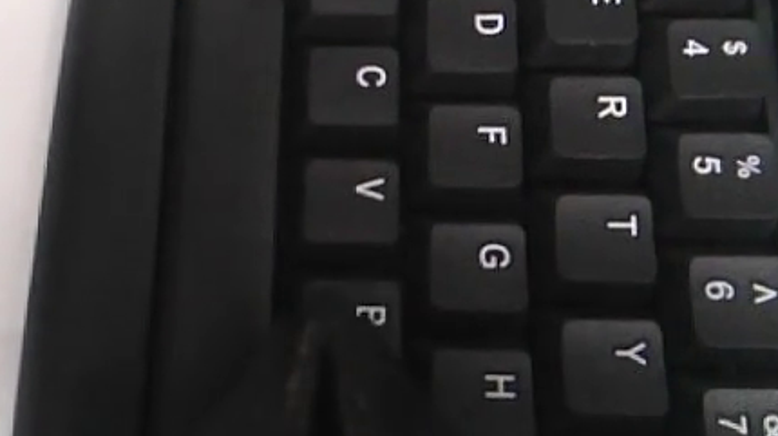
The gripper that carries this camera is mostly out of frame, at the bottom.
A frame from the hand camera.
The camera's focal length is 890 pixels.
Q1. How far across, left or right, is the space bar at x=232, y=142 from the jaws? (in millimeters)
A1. left: 14

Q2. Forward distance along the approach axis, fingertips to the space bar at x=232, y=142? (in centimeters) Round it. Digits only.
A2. 3

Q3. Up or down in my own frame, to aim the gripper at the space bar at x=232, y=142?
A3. up

